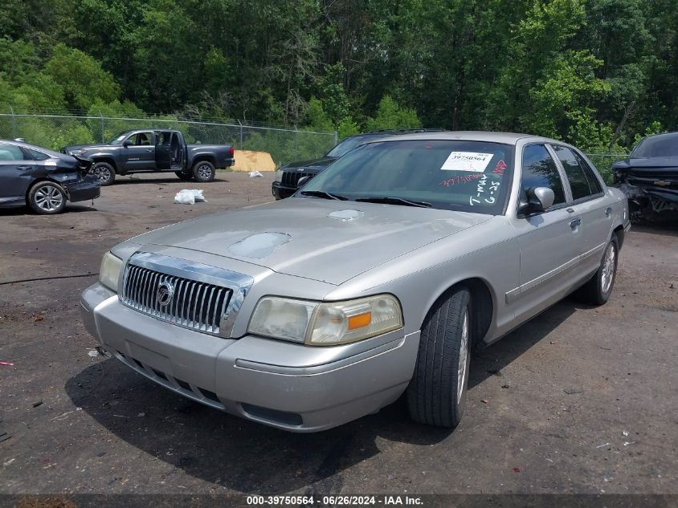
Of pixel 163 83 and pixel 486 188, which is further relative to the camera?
pixel 163 83

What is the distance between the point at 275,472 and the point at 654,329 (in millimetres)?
3842

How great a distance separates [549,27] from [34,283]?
92.5 ft

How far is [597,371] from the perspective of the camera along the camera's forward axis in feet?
13.8

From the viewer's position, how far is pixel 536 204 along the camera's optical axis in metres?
3.92

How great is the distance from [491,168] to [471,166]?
0.14 m

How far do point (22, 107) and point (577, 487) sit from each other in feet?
101

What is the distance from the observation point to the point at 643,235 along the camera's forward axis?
1030cm

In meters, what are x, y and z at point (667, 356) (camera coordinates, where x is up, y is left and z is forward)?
(-0.78, -2.49, 4.52)

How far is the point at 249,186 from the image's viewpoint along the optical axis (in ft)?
61.0

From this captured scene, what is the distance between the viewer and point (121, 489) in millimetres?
2693

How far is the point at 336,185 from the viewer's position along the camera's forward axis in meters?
4.47

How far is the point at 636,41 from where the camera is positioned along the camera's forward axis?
1429 inches

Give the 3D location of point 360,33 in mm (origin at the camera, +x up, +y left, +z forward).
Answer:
(16020, -1544, 43189)

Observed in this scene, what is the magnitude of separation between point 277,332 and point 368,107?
4224 centimetres

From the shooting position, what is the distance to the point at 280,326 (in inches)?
104

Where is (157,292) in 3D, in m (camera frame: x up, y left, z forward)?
(-0.19, 0.91, 2.98)

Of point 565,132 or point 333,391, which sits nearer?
point 333,391

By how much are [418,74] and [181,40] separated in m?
16.0

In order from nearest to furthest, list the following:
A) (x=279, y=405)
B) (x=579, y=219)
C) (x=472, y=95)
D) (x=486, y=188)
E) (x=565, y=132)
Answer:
(x=279, y=405) → (x=486, y=188) → (x=579, y=219) → (x=565, y=132) → (x=472, y=95)

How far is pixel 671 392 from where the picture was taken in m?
3.88

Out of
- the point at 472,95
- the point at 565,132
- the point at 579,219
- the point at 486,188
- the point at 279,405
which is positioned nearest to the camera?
the point at 279,405

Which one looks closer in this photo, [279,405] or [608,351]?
[279,405]
